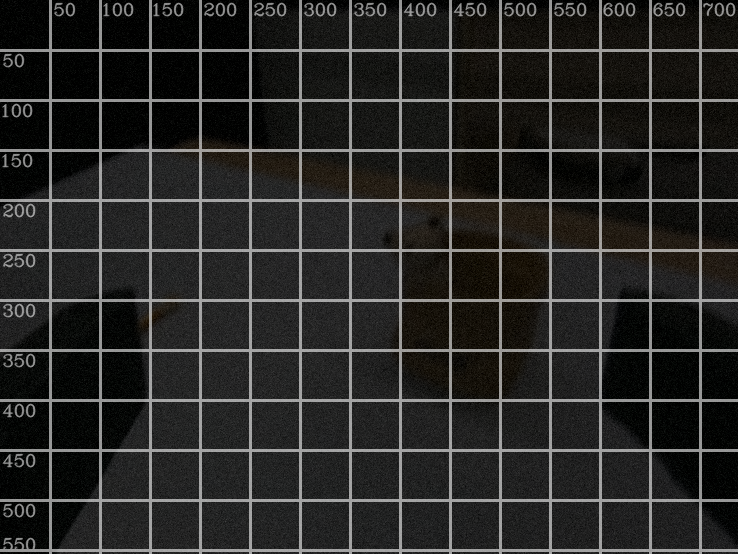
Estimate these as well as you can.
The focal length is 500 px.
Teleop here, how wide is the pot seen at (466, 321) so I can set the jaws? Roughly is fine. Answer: 3 inches.
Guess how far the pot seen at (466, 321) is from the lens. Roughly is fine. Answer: 10 inches.
